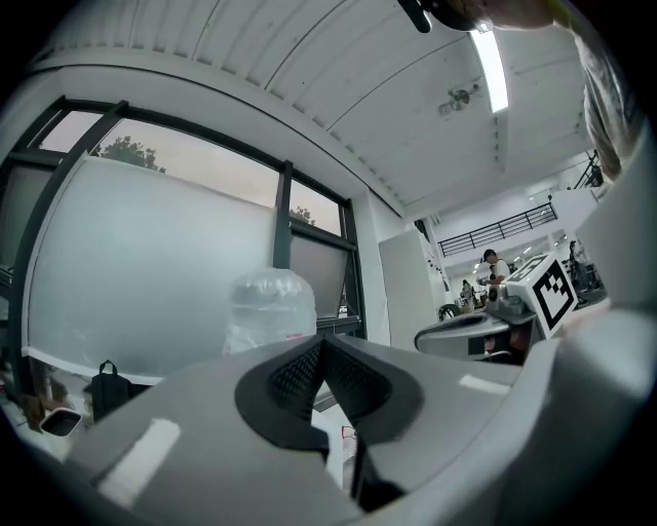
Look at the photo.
In camera coordinates, pixel <299, 254> has a depth of 1.3 m.
The range offset of pixel <232, 153> beyond the bottle @ <270, 307> is 0.7 m.
When pixel <445, 238> and pixel <389, 184> are compared by distance to the camera, the closer is pixel <389, 184>.
The camera depth at pixel <406, 164> is 1.7 m.
The estimated depth of pixel <454, 253> from the camera is 6.4 m.
Looking through the camera, pixel <377, 207> is about 1.9 m away.
A string stretched from the bottle @ <270, 307> to pixel <377, 207> would measure 2.0 m.
